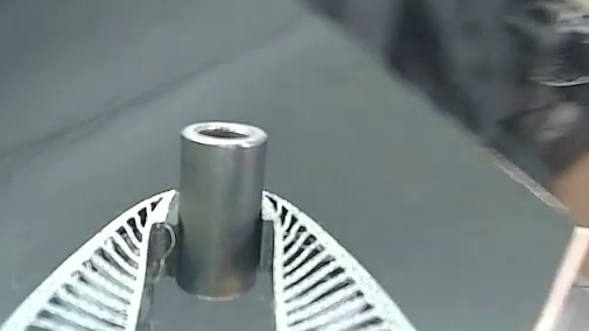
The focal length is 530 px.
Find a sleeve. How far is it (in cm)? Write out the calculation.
Position in the image: (225, 168)
Opposite edges: (210, 299), (225, 122)
Span in pixels = sqrt((225 - 210)^2 + (299 - 122)^2) = 178 px
Actual span: about 4.1 cm
Distance from the camera = focal length * actual span / span in pixels = 530 * 4.1 / 178 = 12.2 cm
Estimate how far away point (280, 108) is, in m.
0.444
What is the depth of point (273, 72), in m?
0.474
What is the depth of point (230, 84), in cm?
44.8
